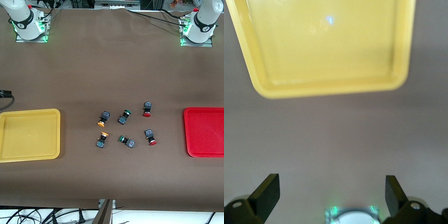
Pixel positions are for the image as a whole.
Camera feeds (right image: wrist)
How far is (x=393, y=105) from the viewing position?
44.7cm

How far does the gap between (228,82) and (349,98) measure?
0.904 ft

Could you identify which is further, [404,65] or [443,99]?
[443,99]

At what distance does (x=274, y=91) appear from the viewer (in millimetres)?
407

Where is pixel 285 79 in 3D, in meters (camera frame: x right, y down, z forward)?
(-0.113, -0.074, 0.414)

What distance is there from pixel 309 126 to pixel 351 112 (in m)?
0.114

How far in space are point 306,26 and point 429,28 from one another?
0.254 meters

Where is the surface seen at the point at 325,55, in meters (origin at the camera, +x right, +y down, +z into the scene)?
(-0.023, -0.121, 0.390)

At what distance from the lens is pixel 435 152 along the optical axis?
52.1 cm

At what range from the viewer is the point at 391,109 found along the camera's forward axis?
0.452m

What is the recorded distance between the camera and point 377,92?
43.0 centimetres

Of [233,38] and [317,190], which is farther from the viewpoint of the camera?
[317,190]

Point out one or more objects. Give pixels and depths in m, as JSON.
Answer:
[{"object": "yellow tray", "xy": [321, 46], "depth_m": 0.381}]

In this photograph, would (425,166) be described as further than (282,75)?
Yes

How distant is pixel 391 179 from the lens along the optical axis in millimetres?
133

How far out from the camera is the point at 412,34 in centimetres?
36.9

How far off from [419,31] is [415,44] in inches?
1.07

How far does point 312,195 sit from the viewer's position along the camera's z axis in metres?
0.599
